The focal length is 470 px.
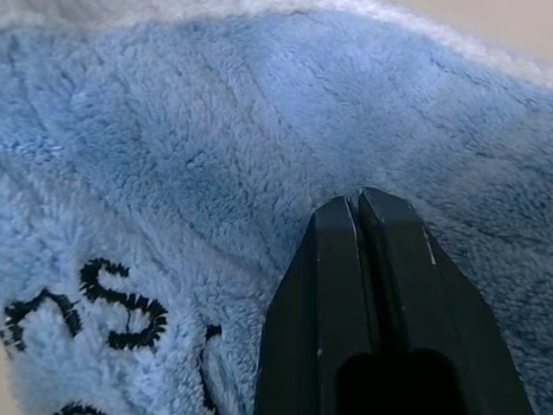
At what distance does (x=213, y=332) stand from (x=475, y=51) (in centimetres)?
8.5

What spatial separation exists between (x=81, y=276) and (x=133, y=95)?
0.116 ft

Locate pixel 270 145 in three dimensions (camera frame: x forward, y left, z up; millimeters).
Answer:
(97, 1, 13)

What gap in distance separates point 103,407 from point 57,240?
2.6 cm

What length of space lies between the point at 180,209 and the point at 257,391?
0.040 m

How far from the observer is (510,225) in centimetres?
8.6

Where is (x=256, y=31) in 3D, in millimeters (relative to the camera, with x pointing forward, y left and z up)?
(107, 5, 41)

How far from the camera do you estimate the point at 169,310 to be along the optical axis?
0.246 feet

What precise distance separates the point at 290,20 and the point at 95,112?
1.99 inches

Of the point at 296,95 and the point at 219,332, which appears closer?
the point at 219,332

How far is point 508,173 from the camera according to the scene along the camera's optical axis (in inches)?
3.57

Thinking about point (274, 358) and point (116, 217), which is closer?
point (274, 358)

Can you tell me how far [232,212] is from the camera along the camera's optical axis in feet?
0.295

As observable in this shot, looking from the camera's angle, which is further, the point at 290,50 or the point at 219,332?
the point at 290,50

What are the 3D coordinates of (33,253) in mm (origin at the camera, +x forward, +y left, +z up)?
(73, 37, -7)

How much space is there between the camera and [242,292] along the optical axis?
0.266ft

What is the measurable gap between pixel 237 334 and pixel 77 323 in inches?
0.93

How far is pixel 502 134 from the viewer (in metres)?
0.095

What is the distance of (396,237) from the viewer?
0.230 feet

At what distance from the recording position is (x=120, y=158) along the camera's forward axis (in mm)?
86

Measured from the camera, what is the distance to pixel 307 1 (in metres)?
0.111
